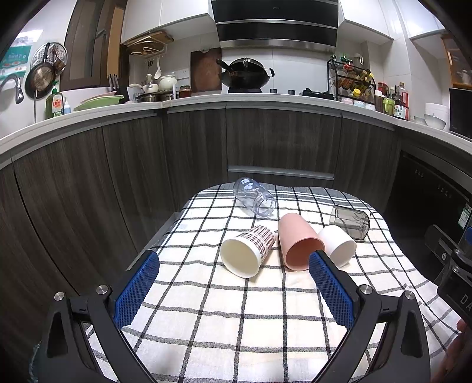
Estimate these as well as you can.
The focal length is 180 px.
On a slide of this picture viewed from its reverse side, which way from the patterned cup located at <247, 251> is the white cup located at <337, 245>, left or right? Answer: left
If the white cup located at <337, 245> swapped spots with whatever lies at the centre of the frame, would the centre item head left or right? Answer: right
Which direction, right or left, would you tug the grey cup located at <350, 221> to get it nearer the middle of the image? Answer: left
